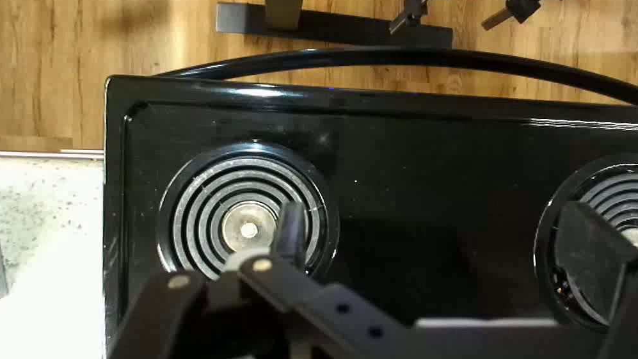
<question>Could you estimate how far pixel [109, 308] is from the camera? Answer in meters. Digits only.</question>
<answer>0.478</answer>
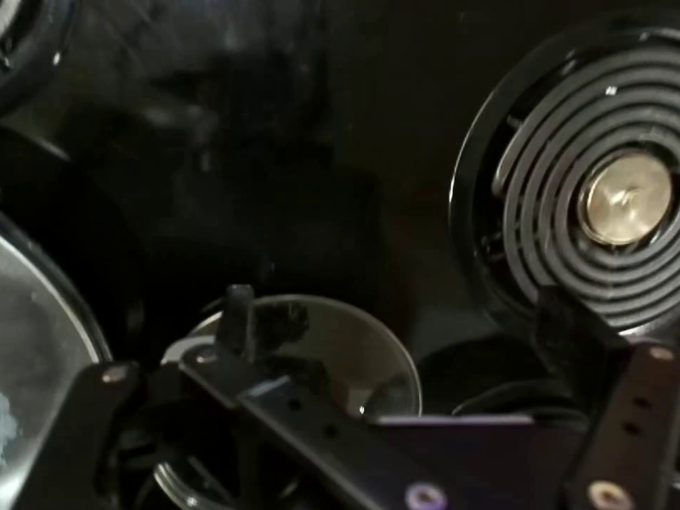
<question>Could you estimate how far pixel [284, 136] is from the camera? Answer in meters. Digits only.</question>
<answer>0.310</answer>
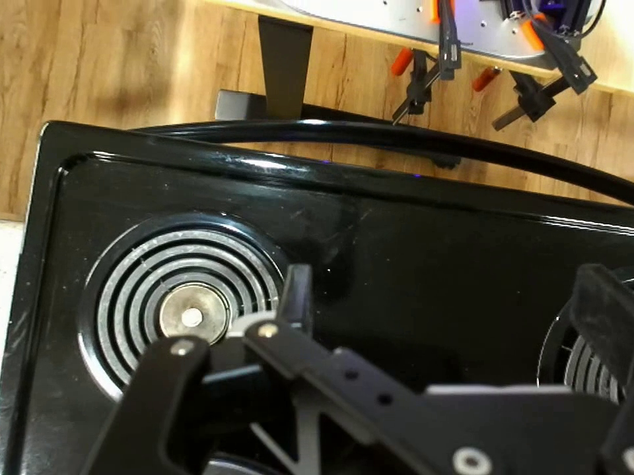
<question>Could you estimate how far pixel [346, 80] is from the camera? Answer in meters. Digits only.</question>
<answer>1.306</answer>
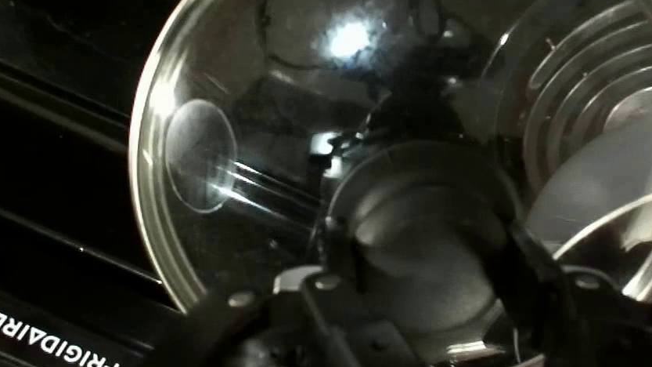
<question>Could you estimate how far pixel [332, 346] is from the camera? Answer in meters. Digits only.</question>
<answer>0.100</answer>
